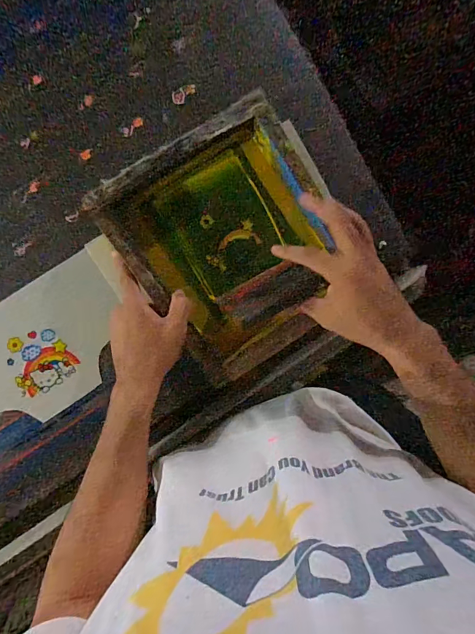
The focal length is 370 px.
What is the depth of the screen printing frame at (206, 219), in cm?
46.8
